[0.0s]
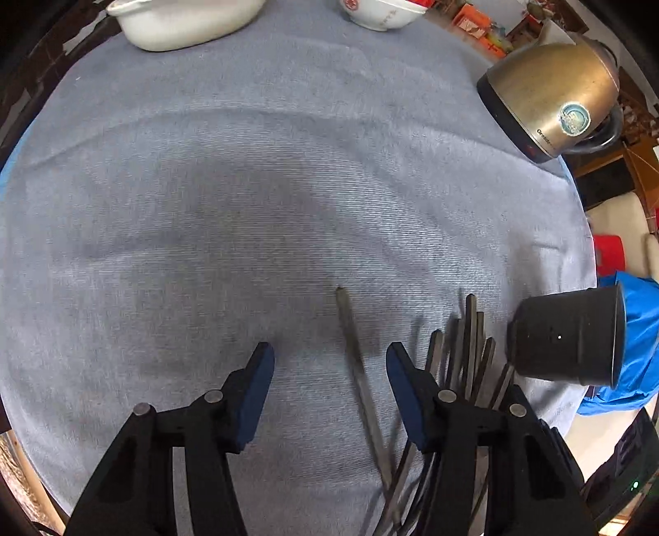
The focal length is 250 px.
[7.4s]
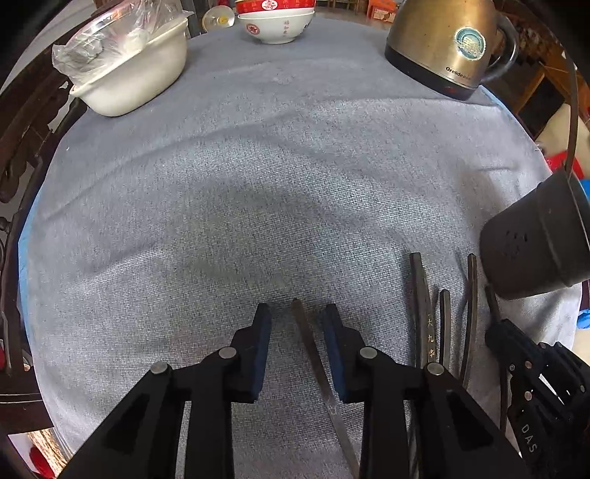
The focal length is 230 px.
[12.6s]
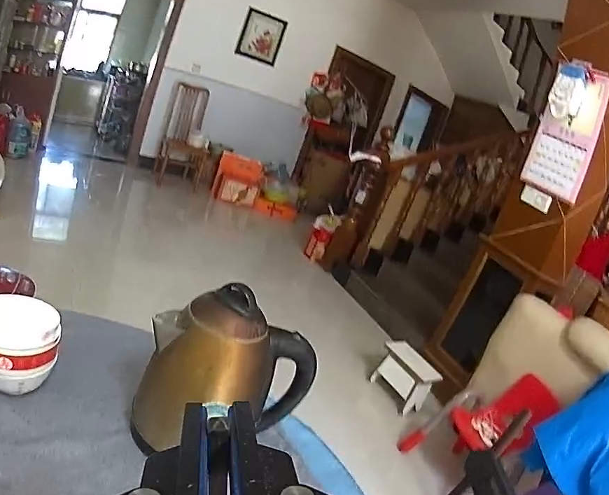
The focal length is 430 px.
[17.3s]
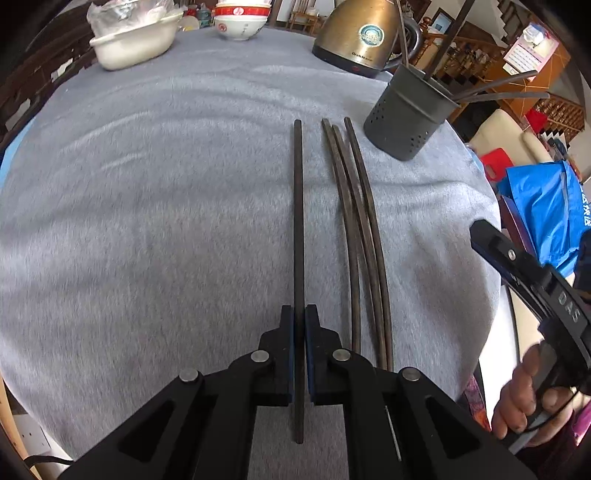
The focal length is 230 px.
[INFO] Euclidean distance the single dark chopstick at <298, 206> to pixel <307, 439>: 156 mm
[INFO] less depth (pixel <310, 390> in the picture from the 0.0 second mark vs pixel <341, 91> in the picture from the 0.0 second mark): pixel <310, 390> in the picture from the 0.0 second mark
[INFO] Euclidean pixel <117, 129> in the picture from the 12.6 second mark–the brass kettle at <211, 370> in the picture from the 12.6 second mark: 4562 mm
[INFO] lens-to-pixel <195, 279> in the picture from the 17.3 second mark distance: 123 mm
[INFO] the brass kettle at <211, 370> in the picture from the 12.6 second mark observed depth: 435 mm
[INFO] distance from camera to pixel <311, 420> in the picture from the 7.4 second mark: 107 mm
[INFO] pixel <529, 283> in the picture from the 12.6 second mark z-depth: 1920 mm
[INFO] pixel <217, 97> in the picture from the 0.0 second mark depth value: 124 mm
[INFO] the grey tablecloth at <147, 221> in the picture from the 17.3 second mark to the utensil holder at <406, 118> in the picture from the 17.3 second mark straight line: 247 mm
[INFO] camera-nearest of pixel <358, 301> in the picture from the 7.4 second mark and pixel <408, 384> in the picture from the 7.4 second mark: pixel <408, 384> in the picture from the 7.4 second mark
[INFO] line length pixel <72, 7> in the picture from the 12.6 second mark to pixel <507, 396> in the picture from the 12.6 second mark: 4679 mm
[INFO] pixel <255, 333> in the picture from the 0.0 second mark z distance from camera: 116 mm
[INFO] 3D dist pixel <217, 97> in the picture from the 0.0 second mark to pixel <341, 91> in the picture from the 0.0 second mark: 90 mm
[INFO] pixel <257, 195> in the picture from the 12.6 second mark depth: 4420 mm
